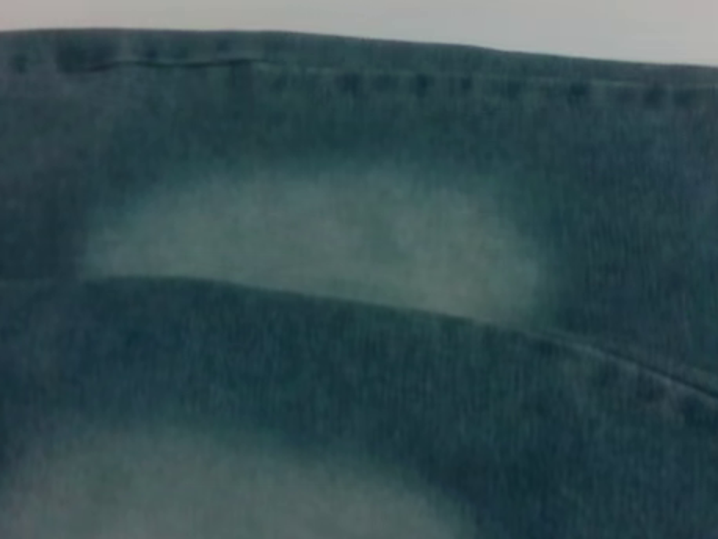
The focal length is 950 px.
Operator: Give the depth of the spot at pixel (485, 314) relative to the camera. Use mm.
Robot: 325 millimeters
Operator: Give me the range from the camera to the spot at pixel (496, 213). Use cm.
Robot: 34.6 centimeters
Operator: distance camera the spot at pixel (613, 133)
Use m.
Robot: 0.355 meters
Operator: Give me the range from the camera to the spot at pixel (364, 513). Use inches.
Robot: 11.4 inches
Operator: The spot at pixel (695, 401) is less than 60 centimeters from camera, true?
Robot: yep
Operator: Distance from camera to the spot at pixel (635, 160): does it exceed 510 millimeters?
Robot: nope
